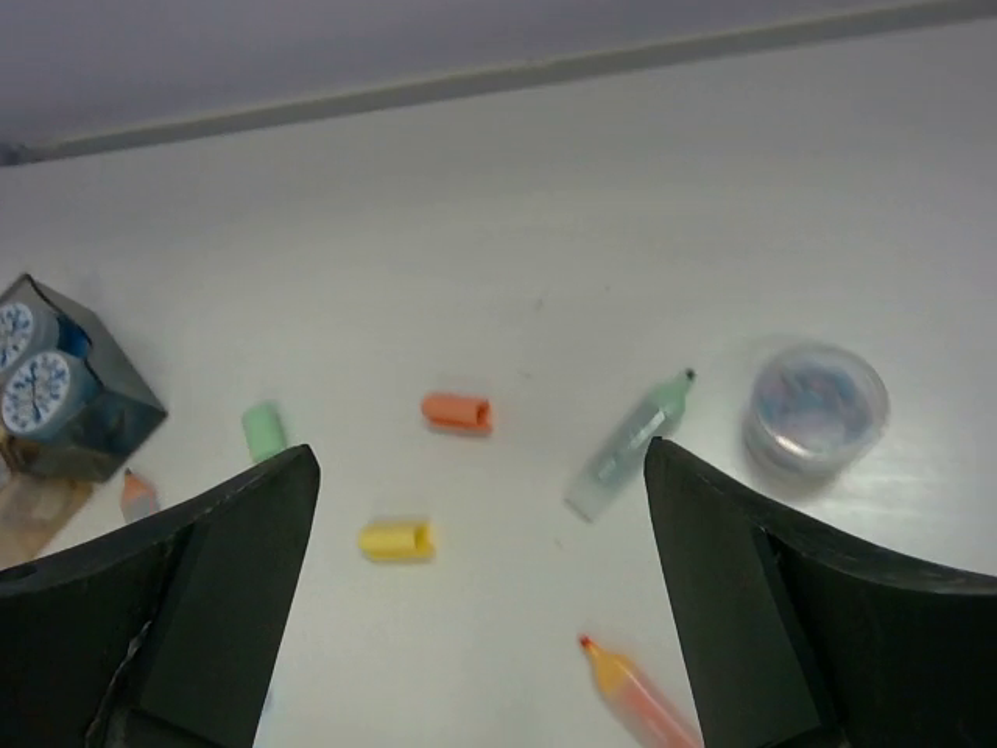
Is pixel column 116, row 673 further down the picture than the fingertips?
yes
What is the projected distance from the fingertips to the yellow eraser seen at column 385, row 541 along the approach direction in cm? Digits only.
7.9
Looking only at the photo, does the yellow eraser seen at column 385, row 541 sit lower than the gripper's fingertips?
yes
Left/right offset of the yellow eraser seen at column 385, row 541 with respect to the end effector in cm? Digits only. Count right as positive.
-6.3
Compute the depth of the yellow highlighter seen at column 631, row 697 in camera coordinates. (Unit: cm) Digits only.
30.4
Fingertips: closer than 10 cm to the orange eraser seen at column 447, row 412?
no
